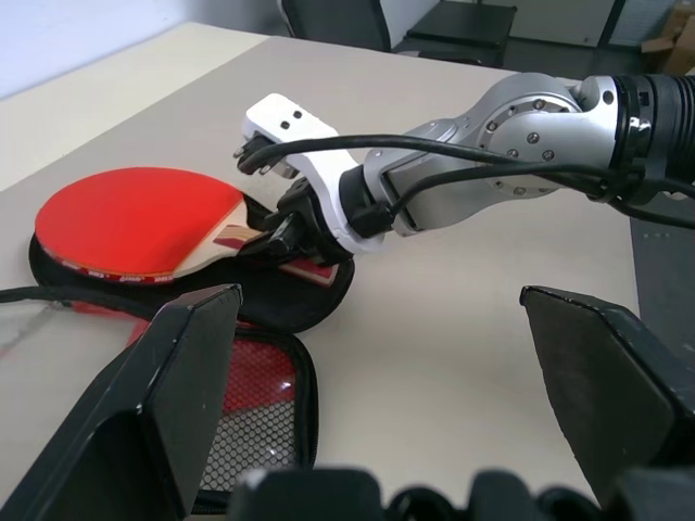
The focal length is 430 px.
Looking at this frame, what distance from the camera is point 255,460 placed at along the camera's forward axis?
23.9 cm

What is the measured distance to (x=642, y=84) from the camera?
196 millimetres

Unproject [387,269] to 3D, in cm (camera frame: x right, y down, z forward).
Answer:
(3.2, 0.5, 35.0)

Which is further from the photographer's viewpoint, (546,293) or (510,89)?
(510,89)

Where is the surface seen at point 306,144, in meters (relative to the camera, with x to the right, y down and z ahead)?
(-0.021, -0.062, 0.225)

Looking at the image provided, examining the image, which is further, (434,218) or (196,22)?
(196,22)

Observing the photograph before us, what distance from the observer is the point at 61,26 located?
2.109 feet

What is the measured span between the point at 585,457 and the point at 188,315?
75mm

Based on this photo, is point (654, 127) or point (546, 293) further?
point (654, 127)

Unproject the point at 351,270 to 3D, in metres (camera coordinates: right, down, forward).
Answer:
(0.003, 0.006, 0.336)

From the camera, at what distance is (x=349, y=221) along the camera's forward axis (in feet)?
0.859

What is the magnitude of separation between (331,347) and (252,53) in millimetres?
629

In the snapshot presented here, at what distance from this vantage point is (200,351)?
2.95 inches

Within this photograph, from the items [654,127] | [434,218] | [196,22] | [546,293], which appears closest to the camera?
[546,293]

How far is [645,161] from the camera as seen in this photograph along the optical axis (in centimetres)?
19.6

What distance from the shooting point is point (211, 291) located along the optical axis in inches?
3.75

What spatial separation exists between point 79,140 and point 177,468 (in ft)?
1.824

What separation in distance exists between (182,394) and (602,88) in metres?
0.219

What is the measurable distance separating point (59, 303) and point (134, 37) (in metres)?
0.647

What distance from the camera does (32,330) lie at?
30.2 centimetres

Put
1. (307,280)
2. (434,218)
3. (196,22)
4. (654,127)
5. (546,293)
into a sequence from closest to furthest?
(546,293)
(654,127)
(434,218)
(307,280)
(196,22)

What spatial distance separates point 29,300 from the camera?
0.322 meters
